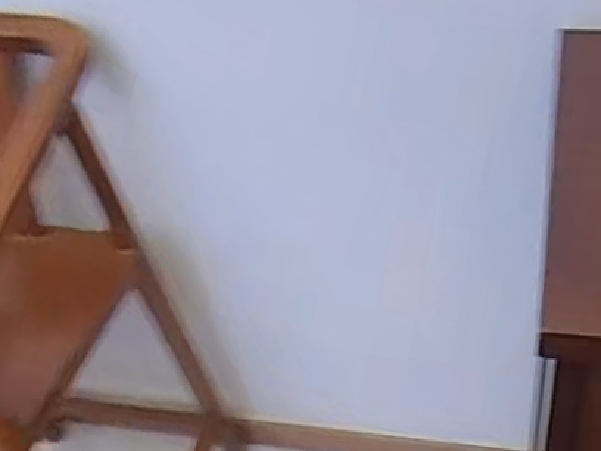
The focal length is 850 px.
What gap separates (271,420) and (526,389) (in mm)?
435

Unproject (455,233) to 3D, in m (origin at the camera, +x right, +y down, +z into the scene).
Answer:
(0.210, 0.013, 1.121)

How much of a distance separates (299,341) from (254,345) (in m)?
0.073

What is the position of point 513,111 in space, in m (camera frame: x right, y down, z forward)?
(0.232, -0.121, 0.913)

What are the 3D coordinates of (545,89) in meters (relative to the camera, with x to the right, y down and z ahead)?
(0.266, -0.144, 0.909)

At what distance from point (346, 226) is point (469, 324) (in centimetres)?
26.1

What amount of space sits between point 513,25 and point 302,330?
2.099ft

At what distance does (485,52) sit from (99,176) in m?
0.493

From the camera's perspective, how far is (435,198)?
1.086 meters

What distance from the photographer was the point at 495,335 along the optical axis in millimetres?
1254

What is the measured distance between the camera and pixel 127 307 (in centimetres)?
143.7

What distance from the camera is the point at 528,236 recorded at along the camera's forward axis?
1129 millimetres

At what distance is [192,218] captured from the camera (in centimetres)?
118.1

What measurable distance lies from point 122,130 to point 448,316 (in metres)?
0.525

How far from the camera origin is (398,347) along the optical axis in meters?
1.298

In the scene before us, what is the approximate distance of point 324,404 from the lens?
1.401 metres

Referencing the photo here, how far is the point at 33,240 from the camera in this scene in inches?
48.65

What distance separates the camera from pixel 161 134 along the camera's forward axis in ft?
3.650
